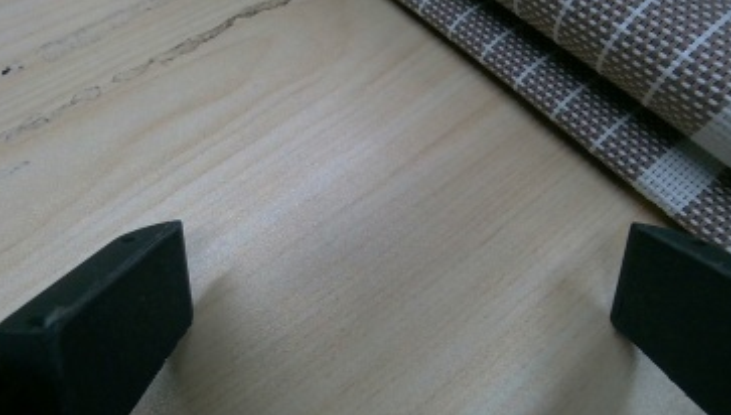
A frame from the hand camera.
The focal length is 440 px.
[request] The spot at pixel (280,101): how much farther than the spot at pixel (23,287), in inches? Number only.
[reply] 1
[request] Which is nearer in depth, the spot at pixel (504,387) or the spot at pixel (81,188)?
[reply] spot at pixel (504,387)
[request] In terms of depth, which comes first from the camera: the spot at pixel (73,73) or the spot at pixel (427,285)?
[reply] spot at pixel (427,285)
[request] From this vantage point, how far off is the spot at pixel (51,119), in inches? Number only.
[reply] 5
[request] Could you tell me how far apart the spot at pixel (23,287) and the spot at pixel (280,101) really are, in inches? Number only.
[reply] 3
